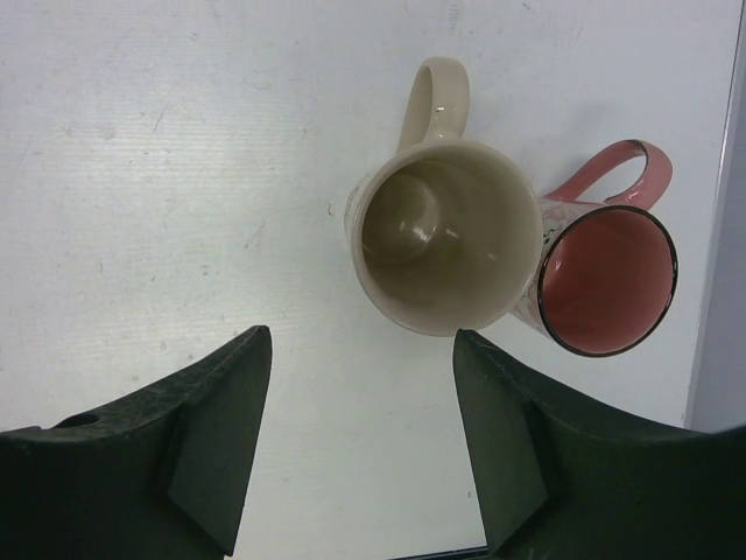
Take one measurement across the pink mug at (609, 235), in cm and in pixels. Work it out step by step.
Actual span ~ 13.3 cm
Opposite edges: (580, 355), (633, 141)
Apparent span = sqrt((633 - 580)**2 + (355 - 141)**2) = 220 px
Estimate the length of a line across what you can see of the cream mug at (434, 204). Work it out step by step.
Actual span ~ 8.4 cm
Opposite edges: (352, 253), (510, 161)
Apparent span = sqrt((510 - 352)**2 + (253 - 161)**2) = 183 px
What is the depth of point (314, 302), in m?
0.35
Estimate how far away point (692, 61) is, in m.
0.36
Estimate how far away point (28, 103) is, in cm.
29.3
